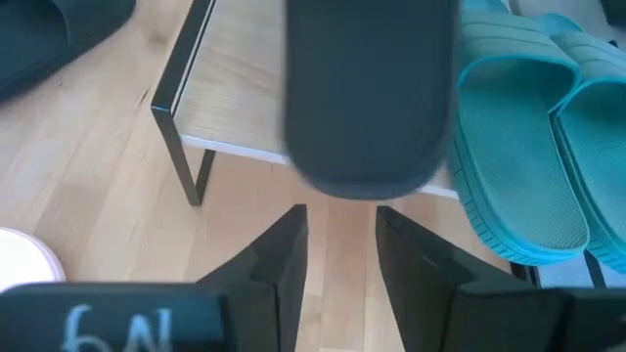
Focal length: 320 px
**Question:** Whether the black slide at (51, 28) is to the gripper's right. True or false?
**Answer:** false

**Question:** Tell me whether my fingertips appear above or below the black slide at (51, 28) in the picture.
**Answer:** below

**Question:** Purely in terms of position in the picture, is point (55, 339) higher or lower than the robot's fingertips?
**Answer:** lower

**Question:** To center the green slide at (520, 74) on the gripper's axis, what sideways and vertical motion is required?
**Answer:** 17.3 cm right, 4.1 cm up

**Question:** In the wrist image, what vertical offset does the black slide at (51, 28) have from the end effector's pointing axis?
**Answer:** 8.6 cm up

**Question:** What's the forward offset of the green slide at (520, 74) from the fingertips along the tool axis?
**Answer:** roughly 19.7 cm

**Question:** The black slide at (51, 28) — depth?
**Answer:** roughly 36.0 cm

